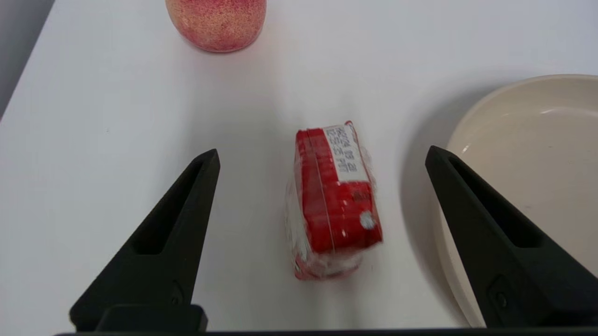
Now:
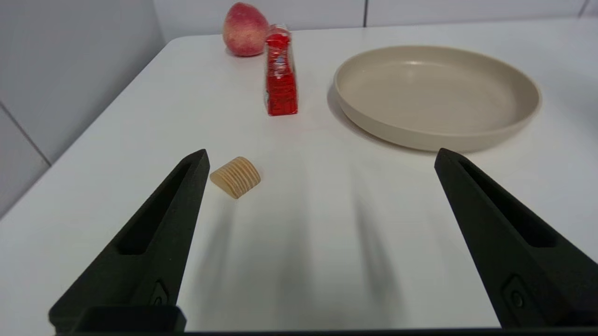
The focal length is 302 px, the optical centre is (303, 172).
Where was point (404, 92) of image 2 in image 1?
[547, 202]
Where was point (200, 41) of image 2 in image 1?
out of view
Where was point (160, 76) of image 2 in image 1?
[53, 117]
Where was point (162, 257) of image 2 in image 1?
on the gripper
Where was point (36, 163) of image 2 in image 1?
out of view
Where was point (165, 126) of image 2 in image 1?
hidden
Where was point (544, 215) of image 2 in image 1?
out of view
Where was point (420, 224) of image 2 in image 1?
out of view
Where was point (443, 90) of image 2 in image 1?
out of view
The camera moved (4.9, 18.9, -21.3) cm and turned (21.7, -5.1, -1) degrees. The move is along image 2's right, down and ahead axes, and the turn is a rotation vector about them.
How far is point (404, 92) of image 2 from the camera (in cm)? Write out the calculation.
Match in image 1: (547, 202)
Lens distortion: small
Corrected for the turn = (547, 202) rotated by (-21.7, 5.1, 1) degrees = (631, 343)
Parallax in y = 343 − 92 = 251 px
Pixels from centre = 343 − 172 = 171 px
Depth = (focal length × move down − pixels from centre × move ahead) ÷ parallax = (302 × 18.9 − 171 × (-21.3)) ÷ 251 = (5707.8 − (-3642.3)) ÷ 251 = 9350.1 ÷ 251 = 37.3 cm
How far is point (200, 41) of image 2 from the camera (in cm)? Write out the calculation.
Match in image 1: out of view, so can't triangulate
Depth by eye ≈ 56.3 cm
